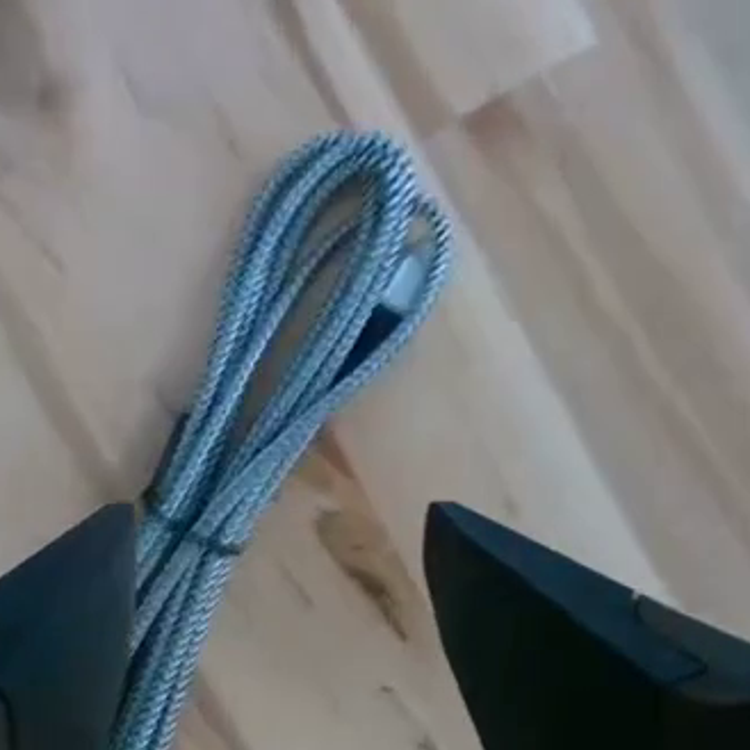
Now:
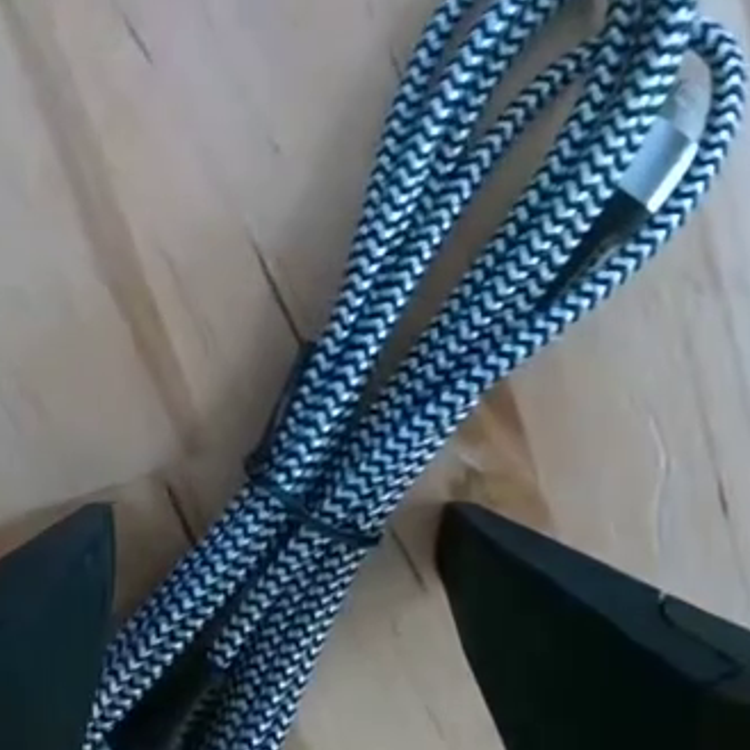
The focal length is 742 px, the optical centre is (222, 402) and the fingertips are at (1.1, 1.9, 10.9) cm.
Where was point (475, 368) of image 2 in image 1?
[299, 417]
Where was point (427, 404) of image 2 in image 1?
[269, 445]
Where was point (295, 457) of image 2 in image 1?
[174, 492]
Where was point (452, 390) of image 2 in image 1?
[285, 434]
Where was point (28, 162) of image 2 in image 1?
out of view
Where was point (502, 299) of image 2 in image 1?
[313, 370]
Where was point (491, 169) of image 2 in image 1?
[298, 296]
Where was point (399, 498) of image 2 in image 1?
[251, 520]
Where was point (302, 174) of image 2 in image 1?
[174, 313]
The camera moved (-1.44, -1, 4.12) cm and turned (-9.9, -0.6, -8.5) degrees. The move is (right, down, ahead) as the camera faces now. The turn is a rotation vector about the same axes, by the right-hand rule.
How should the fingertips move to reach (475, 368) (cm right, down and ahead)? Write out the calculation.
Same point in image 1: (299, 417)
Lens distortion: small
Corrected for the turn = (299, 417) rotated by (9.9, 0.6, 8.5) degrees = (314, 300)
Disparity in x = 314 − 475 = -161 px
Pixels from centre = 314 − 222 = 92 px
Depth = (focal length × move right − pixels from centre × move ahead) / disparity = (742 × (-1.44) − 92 × 4.12) / (-161) = (-1068.48 − 379.04) / (-161) = -1447.52 / (-161) = 9.0 cm
Right of the camera = (x − centre x) × depth / focal length = (475 − 222) × 9.0 / 742 = 3.1 cm
Down from the camera = (y − centre y) × depth / focal length = (368 − 402) × 9.0 / 742 = -0.4 cm
Offset = (right, down, depth) − fingertips = (3.1, -0.4, 9.0) − (1.1, 1.9, 10.9) = (2.0, -2.3, -1.9) cm
Between the fingers? no
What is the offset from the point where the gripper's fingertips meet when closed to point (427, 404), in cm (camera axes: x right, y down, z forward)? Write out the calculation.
Same point in image 1: (269, 445)
Lens distortion: small
Corrected for the turn = (269, 445) rotated by (9.9, 0.6, 8.5) degrees = (280, 324)
Disparity in x = 280 − 427 = -147 px
Pixels from centre = 280 − 222 = 58 px
Depth = (focal length × move right − pixels from centre × move ahead) / disparity = (742 × (-1.44) − 58 × 4.12) / (-147) = (-1068.48 − 238.96) / (-147) = -1307.44 / (-147) = 8.9 cm
Right of the camera = (x − centre x) × depth / focal length = (427 − 222) × 8.9 / 742 = 2.5 cm
Down from the camera = (y − centre y) × depth / focal length = (404 − 402) × 8.9 / 742 = 0.0 cm
Offset = (right, down, depth) − fingertips = (2.5, 0.0, 8.9) − (1.1, 1.9, 10.9) = (1.4, -1.9, -2.0) cm
Between the fingers? no
